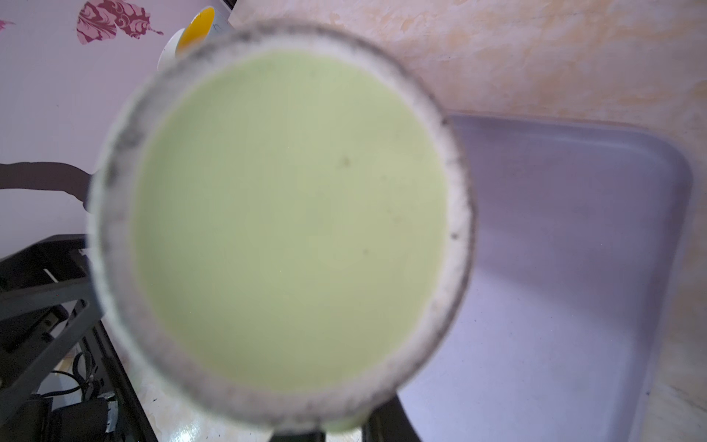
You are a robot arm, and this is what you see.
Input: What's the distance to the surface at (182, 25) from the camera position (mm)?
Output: 584 millimetres
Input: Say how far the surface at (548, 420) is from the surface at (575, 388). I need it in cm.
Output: 2.6 centimetres
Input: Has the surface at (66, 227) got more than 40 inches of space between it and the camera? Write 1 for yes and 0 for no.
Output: 0
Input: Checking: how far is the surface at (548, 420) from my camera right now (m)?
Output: 0.159 metres
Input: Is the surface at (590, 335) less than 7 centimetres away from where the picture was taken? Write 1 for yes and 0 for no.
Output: 0
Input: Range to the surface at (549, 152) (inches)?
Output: 7.8 inches
